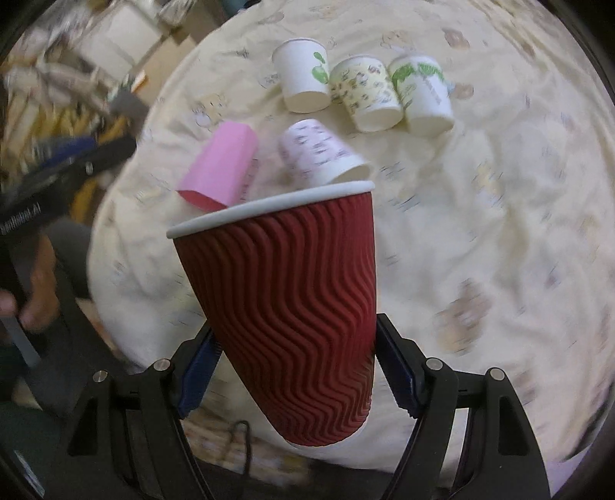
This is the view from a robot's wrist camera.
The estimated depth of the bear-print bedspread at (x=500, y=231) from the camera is 0.18 meters.
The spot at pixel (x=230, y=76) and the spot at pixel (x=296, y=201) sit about 0.35 meters from each other.
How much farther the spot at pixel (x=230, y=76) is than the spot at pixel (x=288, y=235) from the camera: 0.21 meters.
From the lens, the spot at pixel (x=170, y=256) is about 0.24 meters away.
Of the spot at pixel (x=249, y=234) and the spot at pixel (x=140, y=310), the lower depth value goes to the spot at pixel (x=249, y=234).
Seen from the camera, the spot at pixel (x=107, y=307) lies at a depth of 0.24 meters.
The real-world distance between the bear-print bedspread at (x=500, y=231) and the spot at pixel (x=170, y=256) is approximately 0.37 meters.
